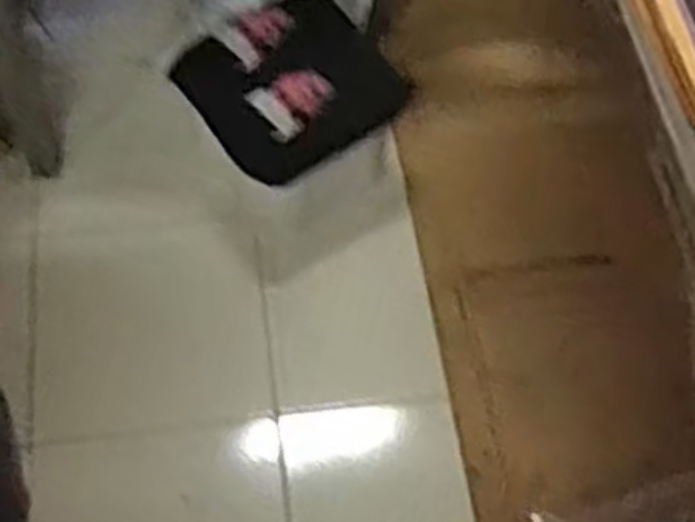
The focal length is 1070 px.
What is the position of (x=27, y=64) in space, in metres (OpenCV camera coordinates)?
(-0.461, -0.284, 1.511)

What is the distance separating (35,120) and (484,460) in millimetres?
784

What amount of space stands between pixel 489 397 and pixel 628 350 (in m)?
0.179

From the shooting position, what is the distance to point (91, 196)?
1504 millimetres

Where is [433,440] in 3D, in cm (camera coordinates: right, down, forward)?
(10.5, 22.0, 133.3)

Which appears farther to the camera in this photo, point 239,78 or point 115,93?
point 115,93

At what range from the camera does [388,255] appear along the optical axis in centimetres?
149.1

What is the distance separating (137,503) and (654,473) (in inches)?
23.44

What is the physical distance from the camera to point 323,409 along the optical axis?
1364 millimetres

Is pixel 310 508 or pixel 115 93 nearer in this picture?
pixel 310 508

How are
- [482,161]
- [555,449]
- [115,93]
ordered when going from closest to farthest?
[555,449] < [482,161] < [115,93]

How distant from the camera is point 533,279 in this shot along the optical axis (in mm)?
1353

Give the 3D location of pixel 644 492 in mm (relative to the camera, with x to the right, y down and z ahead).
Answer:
(326, 254, 1206)

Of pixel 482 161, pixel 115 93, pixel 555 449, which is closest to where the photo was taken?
pixel 555 449

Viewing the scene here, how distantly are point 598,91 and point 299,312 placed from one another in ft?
1.552

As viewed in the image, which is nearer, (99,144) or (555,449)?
(555,449)

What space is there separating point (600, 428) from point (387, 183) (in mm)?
451

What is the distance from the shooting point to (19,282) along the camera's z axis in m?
1.417

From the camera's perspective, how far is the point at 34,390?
134.1 centimetres

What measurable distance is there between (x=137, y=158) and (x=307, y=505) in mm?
566

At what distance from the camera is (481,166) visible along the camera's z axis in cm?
140.8

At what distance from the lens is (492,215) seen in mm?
1387

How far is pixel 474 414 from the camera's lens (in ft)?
4.380
